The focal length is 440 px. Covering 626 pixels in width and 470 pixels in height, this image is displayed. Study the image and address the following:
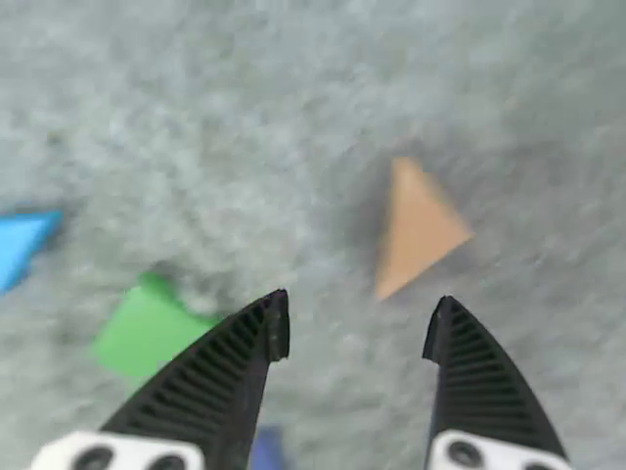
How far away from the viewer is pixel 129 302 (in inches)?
5.64

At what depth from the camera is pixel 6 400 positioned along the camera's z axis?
159 mm

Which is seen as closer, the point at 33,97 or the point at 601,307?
the point at 33,97

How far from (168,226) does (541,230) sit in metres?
0.127

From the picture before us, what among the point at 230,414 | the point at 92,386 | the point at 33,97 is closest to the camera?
the point at 230,414

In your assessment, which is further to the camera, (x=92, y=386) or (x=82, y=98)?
(x=92, y=386)

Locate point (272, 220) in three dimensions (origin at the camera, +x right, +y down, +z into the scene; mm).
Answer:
(-17, -5, 146)

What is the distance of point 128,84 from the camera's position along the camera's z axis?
131mm

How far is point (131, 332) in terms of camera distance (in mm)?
146

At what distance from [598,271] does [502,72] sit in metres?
0.081

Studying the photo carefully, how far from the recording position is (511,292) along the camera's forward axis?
16.0cm

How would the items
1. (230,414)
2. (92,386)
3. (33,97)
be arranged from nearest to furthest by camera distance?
(230,414) → (33,97) → (92,386)

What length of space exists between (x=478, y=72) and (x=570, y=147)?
0.041m

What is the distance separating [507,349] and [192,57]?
5.86 inches

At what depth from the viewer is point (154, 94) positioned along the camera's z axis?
0.433 feet

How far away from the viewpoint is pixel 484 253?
0.155 metres

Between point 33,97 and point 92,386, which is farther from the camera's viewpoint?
point 92,386

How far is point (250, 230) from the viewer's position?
0.482 ft

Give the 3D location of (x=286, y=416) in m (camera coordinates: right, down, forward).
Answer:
(-0.014, 0.069, 0.169)

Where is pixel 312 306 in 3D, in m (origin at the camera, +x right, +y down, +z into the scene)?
(-0.004, 0.025, 0.157)

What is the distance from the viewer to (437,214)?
5.75 inches

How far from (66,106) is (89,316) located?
6.9 centimetres

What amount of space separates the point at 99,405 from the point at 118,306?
0.136 feet
